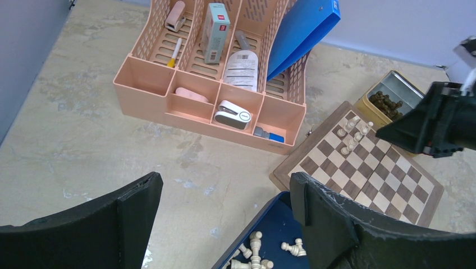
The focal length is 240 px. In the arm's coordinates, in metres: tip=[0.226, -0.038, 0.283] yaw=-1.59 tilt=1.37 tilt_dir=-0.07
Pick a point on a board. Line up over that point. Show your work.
Board: pixel (374, 175)
Spot straight below the gripper: (193, 238)
Gap right in the image ≈ 0.351 m
Gap up in the image ≈ 0.129 m
Image right, in the arm's axes = (cos(yaw), sin(yaw)) = (cos(-1.59), sin(-1.59)) = (-0.019, -1.000)
Image up, in the arm's axes = (-sin(yaw), cos(yaw)) = (1.000, -0.019)
Move = gap right × image right + gap up × image up = 0.351 × (-0.019, -1.000) + 0.129 × (1.000, -0.019) = (0.122, -0.353) m
New position = tip + move = (0.226, -0.038) + (0.122, -0.353) = (0.348, -0.391) m
Length of the move = √(0.122² + (-0.353)²) = 0.373 m
Lined up before the move (within 0.02 m)? 0.373 ≥ 0.02, so no
